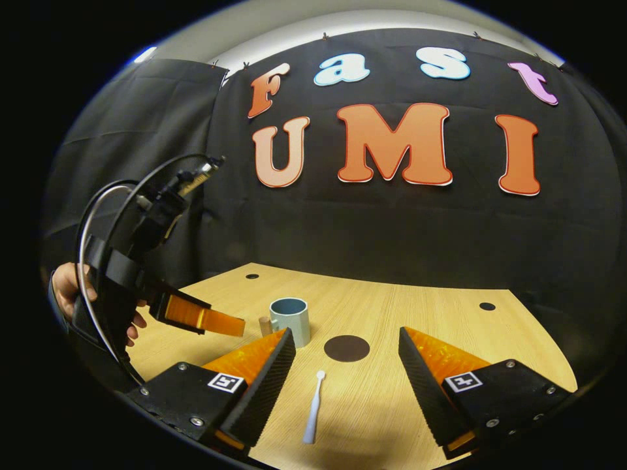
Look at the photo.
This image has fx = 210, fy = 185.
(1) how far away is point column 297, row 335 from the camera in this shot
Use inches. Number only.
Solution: 14.2
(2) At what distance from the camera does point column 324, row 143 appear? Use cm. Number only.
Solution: 67.6
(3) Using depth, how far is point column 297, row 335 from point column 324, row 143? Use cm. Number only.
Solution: 66.9
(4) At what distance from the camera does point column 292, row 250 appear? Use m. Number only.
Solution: 0.876
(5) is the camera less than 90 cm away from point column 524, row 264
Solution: Yes.
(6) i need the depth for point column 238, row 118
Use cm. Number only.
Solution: 85.4
